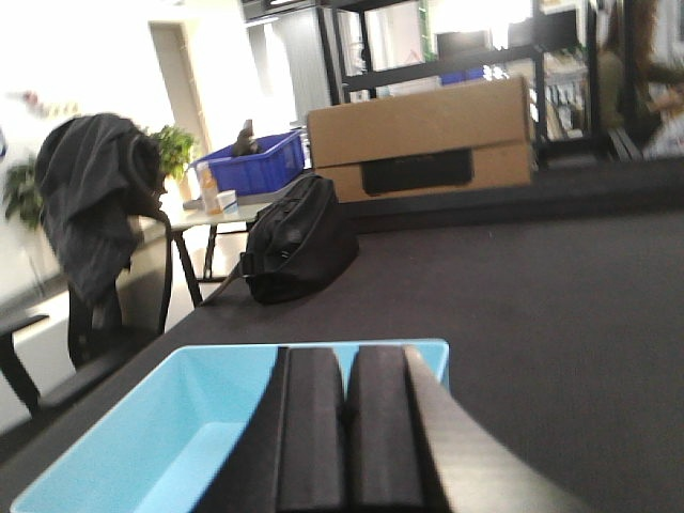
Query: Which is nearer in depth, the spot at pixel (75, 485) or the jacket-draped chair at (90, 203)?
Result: the spot at pixel (75, 485)
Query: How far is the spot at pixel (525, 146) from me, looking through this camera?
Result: approx. 108.9 cm
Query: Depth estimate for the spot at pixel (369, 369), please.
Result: approx. 10.0 cm
